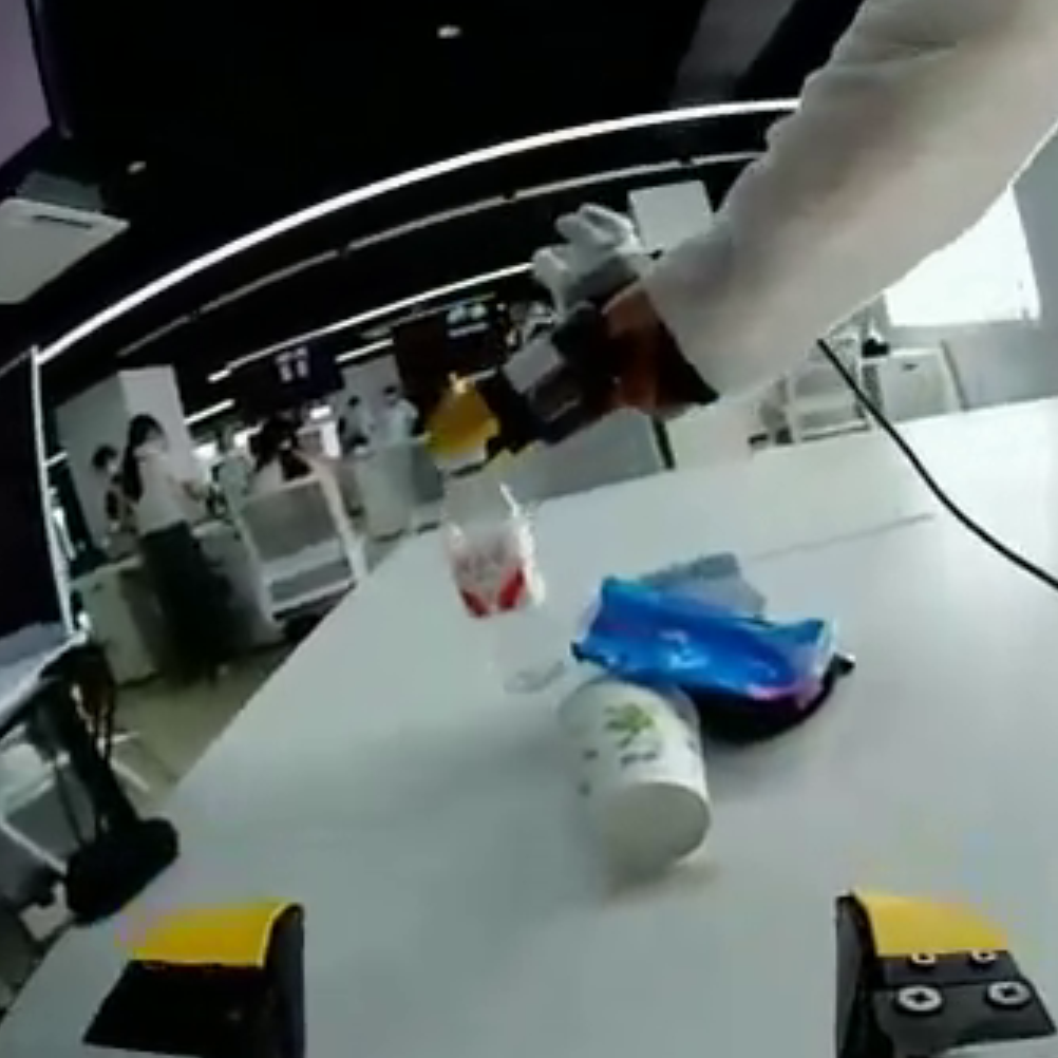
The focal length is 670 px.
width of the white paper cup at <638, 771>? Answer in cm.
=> 5.5 centimeters.
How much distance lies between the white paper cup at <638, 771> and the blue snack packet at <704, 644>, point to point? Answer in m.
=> 0.108 meters.
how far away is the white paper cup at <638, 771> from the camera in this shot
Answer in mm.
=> 273 millimeters.
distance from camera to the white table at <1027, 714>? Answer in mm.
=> 299 millimeters.
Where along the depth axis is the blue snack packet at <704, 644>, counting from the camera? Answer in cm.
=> 35.8 centimeters.
